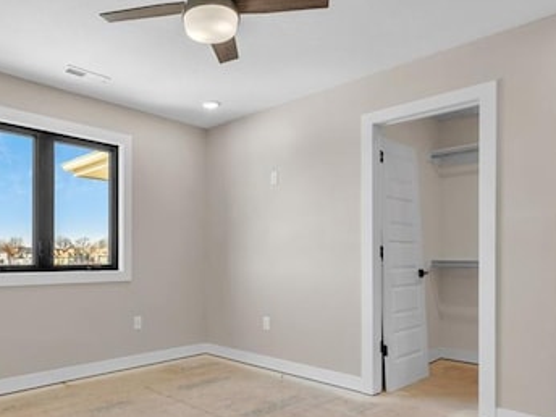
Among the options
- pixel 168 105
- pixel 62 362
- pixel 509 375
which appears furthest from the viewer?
pixel 168 105

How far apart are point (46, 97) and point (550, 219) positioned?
151 inches

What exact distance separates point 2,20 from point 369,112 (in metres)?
2.66

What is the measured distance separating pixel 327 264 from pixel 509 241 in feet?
4.66

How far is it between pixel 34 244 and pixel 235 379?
6.91 ft

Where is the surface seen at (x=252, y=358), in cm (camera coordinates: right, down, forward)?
(-26, 152, 432)

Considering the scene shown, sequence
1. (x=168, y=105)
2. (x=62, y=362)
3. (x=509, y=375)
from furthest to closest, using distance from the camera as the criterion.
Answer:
(x=168, y=105)
(x=62, y=362)
(x=509, y=375)

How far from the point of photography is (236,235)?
4665 millimetres

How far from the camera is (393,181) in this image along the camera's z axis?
3945 mm

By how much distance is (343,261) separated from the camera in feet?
12.5

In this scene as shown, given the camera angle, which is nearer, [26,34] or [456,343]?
[26,34]

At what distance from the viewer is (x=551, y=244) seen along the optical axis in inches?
111

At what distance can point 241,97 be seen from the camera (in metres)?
4.17

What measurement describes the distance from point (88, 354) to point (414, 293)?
119 inches

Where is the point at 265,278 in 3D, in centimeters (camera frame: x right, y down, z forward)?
(-14, 71, 435)

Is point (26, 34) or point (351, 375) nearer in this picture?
point (26, 34)

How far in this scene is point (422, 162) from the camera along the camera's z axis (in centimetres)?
488

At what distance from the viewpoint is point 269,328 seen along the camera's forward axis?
4.26 metres

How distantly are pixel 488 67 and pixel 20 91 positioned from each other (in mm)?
3504

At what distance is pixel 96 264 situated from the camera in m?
4.04

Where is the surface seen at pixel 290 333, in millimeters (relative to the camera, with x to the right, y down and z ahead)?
(99, 1188, 4085)

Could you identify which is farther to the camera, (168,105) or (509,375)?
(168,105)

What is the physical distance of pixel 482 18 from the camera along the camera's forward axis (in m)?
2.98
